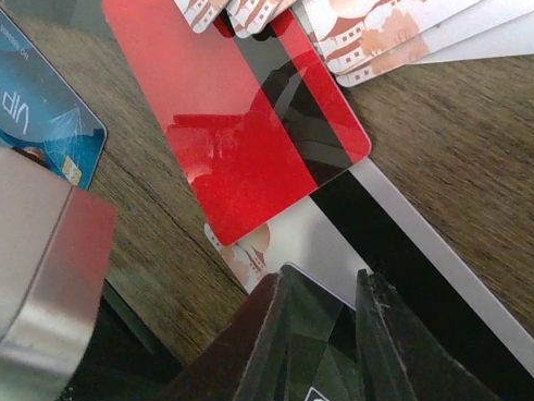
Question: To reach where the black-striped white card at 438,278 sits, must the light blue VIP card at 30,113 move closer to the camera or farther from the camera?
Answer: Closer.

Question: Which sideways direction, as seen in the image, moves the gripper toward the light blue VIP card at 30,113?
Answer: Left.

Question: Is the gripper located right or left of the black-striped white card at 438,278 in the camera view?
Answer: Left.

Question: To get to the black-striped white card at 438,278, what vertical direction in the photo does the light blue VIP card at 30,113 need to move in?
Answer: Down.

